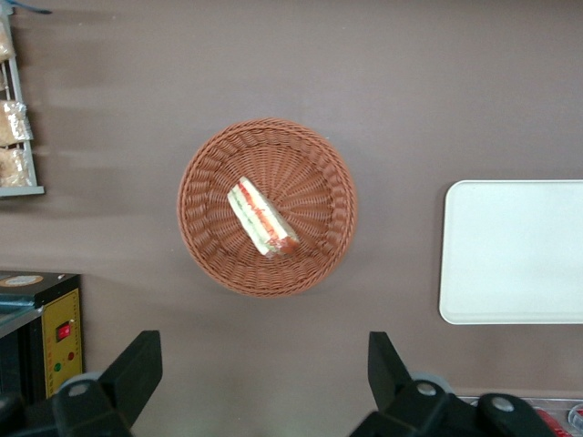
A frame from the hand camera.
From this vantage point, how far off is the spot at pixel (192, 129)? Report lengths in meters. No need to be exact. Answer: Depth: 0.61 meters.
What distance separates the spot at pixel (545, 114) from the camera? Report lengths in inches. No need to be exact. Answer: It's 24 inches away.
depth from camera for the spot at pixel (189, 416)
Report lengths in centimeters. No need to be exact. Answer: 69 centimeters, roughly.
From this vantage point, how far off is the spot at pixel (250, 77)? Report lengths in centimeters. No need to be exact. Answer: It's about 60 centimeters away.
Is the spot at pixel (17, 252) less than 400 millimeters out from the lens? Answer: no
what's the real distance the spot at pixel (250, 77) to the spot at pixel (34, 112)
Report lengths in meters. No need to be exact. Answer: Around 0.38 meters, point to point.
